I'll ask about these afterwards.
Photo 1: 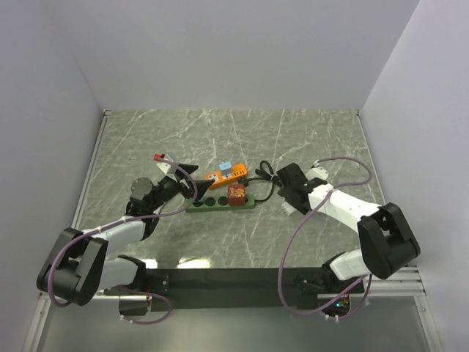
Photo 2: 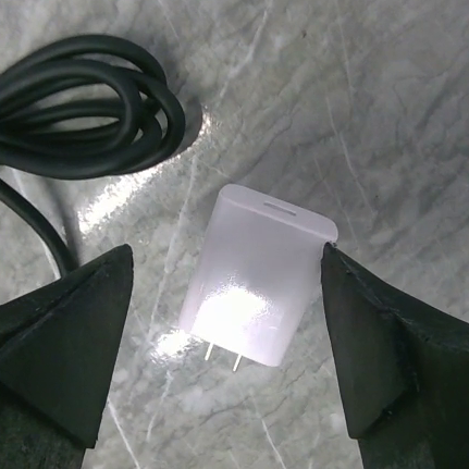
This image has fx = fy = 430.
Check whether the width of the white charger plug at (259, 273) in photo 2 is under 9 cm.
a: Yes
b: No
a
